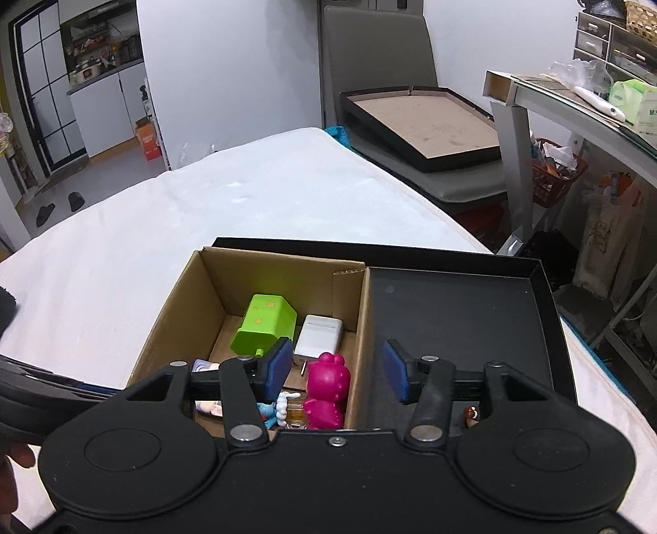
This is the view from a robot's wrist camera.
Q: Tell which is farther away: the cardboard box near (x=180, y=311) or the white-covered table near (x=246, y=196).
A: white-covered table
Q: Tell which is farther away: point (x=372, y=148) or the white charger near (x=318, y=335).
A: point (x=372, y=148)
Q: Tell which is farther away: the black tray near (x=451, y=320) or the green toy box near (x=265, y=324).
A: black tray
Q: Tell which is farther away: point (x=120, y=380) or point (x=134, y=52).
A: point (x=134, y=52)
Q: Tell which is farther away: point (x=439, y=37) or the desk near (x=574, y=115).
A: point (x=439, y=37)
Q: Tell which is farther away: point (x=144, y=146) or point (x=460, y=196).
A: point (x=144, y=146)
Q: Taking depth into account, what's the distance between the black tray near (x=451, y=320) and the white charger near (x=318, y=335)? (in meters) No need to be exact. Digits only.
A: 0.14
